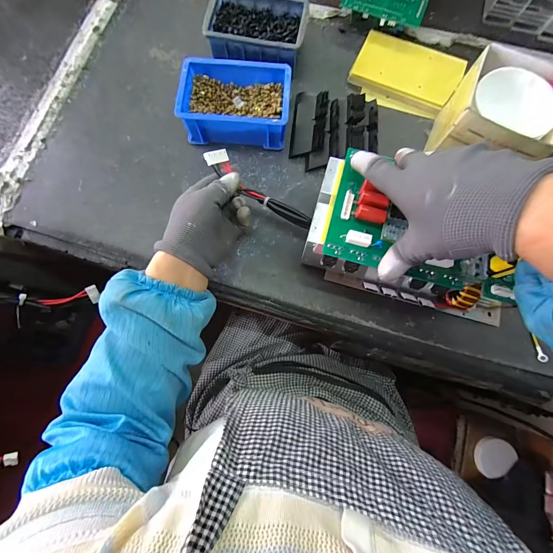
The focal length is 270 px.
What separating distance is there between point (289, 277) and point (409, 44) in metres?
0.456

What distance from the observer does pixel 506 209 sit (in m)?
0.158

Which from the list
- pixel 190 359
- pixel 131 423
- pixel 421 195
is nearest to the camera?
pixel 421 195

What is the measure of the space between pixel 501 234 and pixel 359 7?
500 mm

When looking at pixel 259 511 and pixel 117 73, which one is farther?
pixel 117 73

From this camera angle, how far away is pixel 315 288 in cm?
36.1

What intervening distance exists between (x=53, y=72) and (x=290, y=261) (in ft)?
1.630

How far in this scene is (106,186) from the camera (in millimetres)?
396

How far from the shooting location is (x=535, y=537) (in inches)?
23.92

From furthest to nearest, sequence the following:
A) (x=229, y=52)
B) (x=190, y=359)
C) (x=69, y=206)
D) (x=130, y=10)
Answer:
(x=130, y=10)
(x=229, y=52)
(x=69, y=206)
(x=190, y=359)

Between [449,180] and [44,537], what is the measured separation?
0.332 meters

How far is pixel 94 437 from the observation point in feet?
0.742

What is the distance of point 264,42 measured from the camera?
1.333 ft

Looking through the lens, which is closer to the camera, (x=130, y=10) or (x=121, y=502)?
(x=121, y=502)

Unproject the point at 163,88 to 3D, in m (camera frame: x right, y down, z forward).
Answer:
(-0.181, -0.303, 0.440)

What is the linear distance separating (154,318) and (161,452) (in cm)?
13.1

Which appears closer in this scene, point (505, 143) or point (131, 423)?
point (131, 423)

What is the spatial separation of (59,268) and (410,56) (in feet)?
2.462

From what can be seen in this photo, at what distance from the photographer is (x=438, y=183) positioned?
19.4cm

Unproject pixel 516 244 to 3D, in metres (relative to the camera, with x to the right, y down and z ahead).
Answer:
(0.143, -0.019, 0.163)

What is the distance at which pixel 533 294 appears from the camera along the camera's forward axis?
19.2cm

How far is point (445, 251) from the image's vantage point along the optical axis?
0.654 feet

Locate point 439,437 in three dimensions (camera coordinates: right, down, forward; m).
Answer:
(0.621, 0.615, 1.048)
